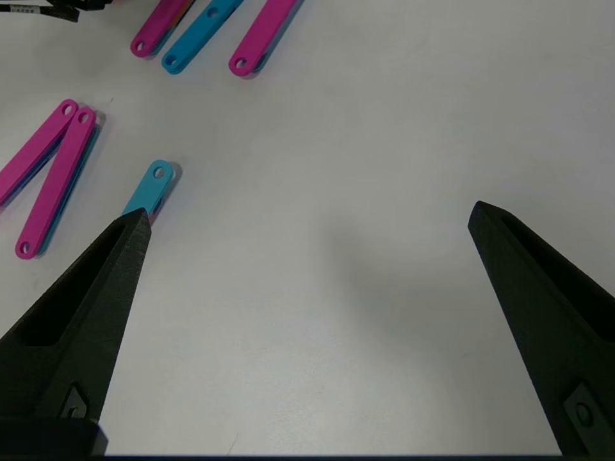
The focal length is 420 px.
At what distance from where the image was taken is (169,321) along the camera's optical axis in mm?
280

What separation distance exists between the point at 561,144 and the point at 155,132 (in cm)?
27.8

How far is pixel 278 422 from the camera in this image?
0.251 meters

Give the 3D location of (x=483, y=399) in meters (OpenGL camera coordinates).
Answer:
(0.097, -0.093, -0.234)

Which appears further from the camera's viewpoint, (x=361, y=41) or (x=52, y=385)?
(x=361, y=41)

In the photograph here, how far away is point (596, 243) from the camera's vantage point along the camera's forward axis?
24.4 centimetres

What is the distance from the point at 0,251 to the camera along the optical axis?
0.321m

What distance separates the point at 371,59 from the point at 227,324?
0.686 ft

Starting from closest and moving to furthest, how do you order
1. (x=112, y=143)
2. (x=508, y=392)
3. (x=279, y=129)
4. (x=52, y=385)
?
1. (x=52, y=385)
2. (x=508, y=392)
3. (x=279, y=129)
4. (x=112, y=143)

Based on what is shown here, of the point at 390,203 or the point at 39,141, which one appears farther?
the point at 39,141

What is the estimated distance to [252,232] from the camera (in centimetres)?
28.4

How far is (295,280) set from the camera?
0.270 m

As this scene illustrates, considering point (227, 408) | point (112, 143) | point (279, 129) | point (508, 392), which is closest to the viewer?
point (508, 392)

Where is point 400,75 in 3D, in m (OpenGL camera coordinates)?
(0.063, 0.106, -0.291)

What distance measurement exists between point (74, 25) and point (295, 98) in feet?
0.754

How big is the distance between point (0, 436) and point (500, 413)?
239 mm

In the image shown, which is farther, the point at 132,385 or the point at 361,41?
the point at 361,41

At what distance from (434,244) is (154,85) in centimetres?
24.7

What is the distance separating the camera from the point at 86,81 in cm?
34.5

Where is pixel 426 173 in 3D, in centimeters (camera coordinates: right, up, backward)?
(7.5, 3.6, -27.2)

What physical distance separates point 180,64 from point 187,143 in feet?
0.213

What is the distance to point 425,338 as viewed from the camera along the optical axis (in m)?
0.248

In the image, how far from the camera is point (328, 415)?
246 millimetres
